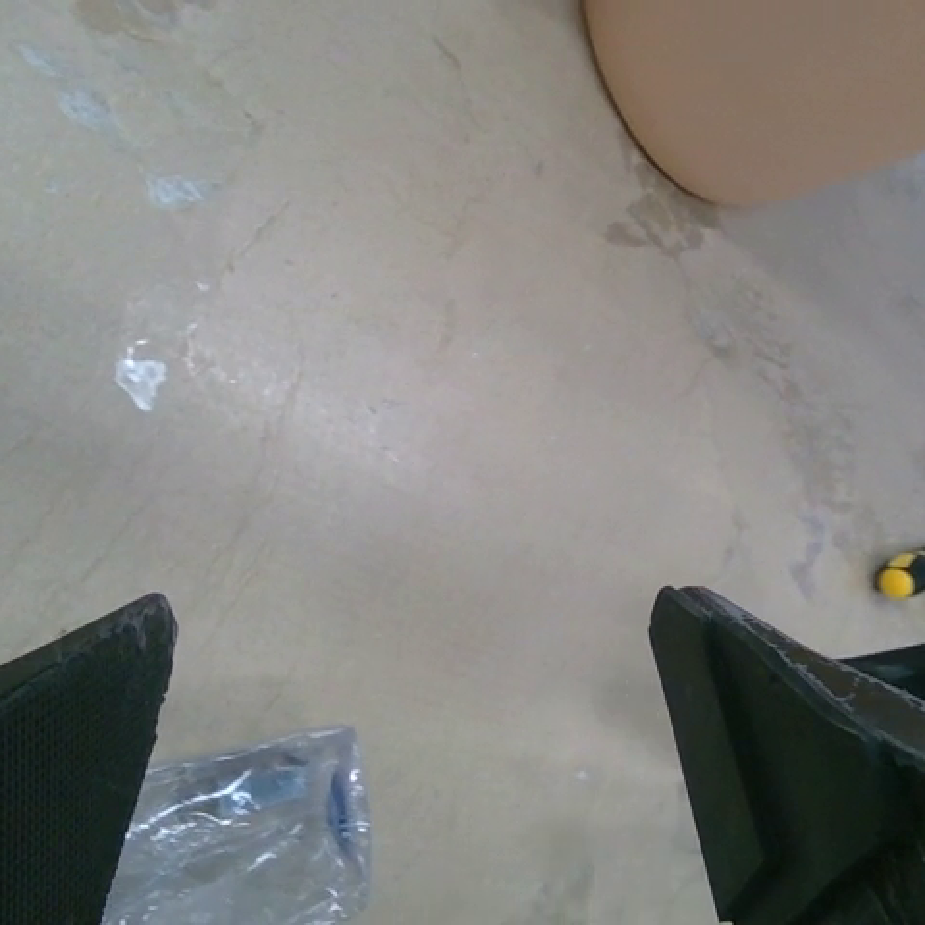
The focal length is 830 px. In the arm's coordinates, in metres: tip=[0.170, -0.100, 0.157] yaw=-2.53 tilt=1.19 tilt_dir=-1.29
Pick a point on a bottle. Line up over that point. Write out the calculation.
Bottle: at (249, 841)
Spot straight below the gripper: (145, 629)
Gap right in the image ~ 0.041 m
Gap up in the image ~ -0.068 m
Image right, in the arm's axes = (cos(yaw), sin(yaw)) = (cos(-2.53), sin(-2.53)) = (-0.819, -0.574)
Image up, in the arm's axes = (-sin(yaw), cos(yaw)) = (0.574, -0.819)
Move = gap right * image right + gap up * image up = 0.041 * (-0.819, -0.574) + (-0.068) * (0.574, -0.819) = (-0.073, 0.032) m
Goal = tip + move = (0.170, -0.100) + (-0.073, 0.032) = (0.097, -0.068) m
Length of the move = sqrt((-0.073)**2 + 0.032**2) = 0.080 m
Lined up before the move (within 0.02 m)? 0.080 >= 0.02, so no
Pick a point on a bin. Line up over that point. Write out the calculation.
Bin: at (875, 87)
Spot straight below the gripper: (145, 629)
Gap right in the image ~ 0.249 m
Gap up in the image ~ 0.237 m
Image right, in the arm's axes = (cos(yaw), sin(yaw)) = (cos(-2.53), sin(-2.53)) = (-0.819, -0.574)
Image up, in the arm's axes = (-sin(yaw), cos(yaw)) = (0.574, -0.819)
Move = gap right * image right + gap up * image up = 0.249 * (-0.819, -0.574) + 0.237 * (0.574, -0.819) = (-0.068, -0.337) m
Goal = tip + move = (0.170, -0.100) + (-0.068, -0.337) = (0.102, -0.437) m
Length of the move = sqrt((-0.068)**2 + (-0.337)**2) = 0.344 m
Lined up before the move (within 0.02 m)? 0.344 >= 0.02, so no
